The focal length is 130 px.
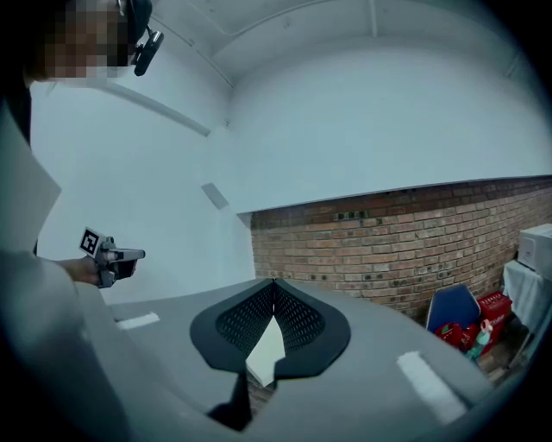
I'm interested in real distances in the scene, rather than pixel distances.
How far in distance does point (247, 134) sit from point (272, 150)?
1.131ft

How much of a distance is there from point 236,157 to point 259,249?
2.640 ft

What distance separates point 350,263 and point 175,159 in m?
1.378

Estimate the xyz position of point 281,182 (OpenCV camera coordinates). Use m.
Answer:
(0.027, -0.220, 0.824)

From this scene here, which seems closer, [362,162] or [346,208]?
[362,162]

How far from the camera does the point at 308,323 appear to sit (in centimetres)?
6.4

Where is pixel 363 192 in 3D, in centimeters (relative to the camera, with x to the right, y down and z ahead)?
(45.4, -12.5, 60.8)

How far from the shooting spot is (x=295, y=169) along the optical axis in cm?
78.3

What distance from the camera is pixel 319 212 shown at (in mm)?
857

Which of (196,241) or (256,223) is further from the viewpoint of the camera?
(256,223)

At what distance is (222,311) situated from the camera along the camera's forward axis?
0.188 feet

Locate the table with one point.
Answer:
[345, 397]

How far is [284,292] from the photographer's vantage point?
0.087 meters

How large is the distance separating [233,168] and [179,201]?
19.14 inches

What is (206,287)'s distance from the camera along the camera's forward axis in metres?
0.818

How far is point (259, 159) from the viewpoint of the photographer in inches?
35.85

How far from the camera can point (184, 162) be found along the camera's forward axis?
0.783 m

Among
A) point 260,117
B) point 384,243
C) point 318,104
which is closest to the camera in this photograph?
point 384,243
